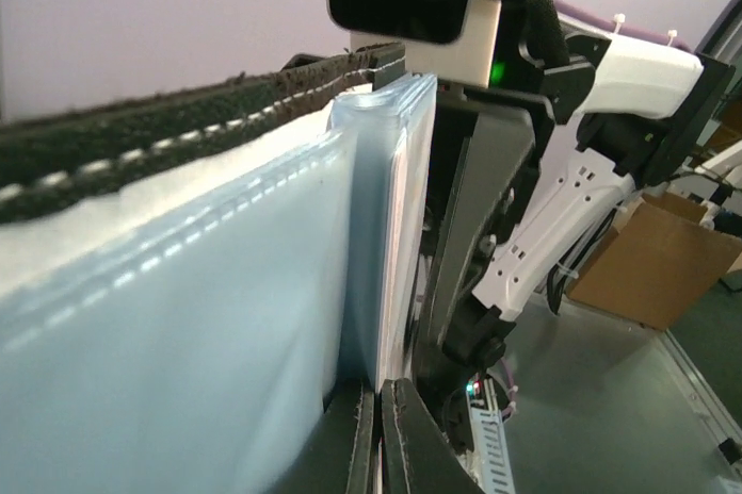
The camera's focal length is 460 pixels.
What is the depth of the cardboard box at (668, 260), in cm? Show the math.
True size ≈ 24.4 cm
Edges: (630, 318), (703, 208)
Size in pixels = √((703 − 630)² + (318 − 208)²) = 132 px
Depth = focal length × true size / size in pixels = 460 × 24.4 / 132 = 85.0 cm
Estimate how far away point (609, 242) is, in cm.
82.8
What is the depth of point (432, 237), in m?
0.181
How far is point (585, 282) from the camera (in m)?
0.870
